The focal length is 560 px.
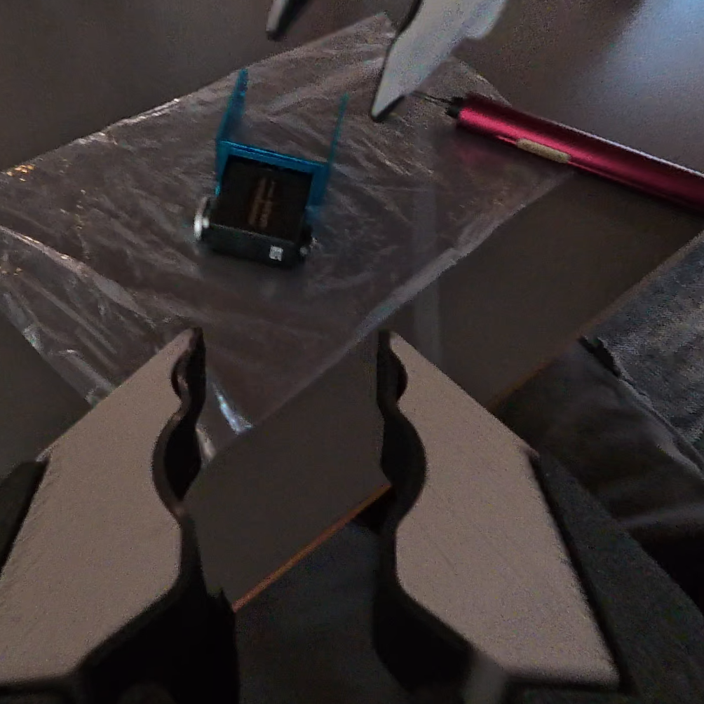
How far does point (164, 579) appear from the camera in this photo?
0.224 ft

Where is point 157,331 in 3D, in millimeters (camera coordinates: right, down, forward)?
(-83, -8, 230)

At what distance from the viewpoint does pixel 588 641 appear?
2.61 inches

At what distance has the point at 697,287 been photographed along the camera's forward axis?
1506mm

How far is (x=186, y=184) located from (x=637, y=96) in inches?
12.45

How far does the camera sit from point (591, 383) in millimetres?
499

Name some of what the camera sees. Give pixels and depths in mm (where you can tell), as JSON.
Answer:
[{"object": "clear plastic bag", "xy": [136, 242]}, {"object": "red pen-shaped screwdriver", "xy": [587, 155], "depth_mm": 342}, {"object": "blue metal bracket", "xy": [273, 159], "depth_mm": 266}]

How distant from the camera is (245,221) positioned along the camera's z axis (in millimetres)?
249

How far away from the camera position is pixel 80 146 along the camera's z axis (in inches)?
10.92

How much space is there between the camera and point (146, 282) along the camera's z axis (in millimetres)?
243

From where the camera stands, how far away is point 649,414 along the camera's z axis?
19.84 inches

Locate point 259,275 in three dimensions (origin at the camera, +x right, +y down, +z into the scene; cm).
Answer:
(-4.4, -3.4, 25.9)
